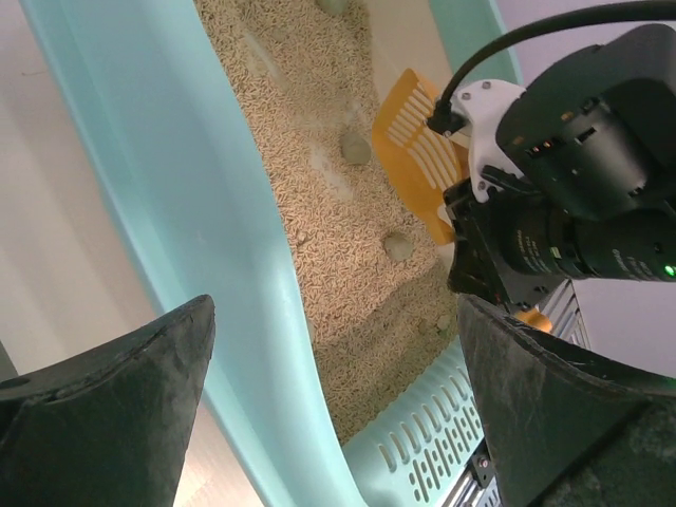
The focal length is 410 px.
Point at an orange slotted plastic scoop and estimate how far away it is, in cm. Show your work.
Pixel: (418, 158)
Opposite edges: (394, 85), (446, 244)
Apparent size = √((446 − 394)² + (244 − 85)²) = 167 px
Actual size ≈ 13.4 cm
Distance = focal length × actual size ÷ apparent size = 410 × 13.4 ÷ 167 = 32.9 cm
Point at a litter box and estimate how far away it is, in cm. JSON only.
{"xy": [165, 134], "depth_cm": 17.0}
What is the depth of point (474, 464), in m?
0.493
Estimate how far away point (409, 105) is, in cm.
32.6
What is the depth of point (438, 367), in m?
0.345
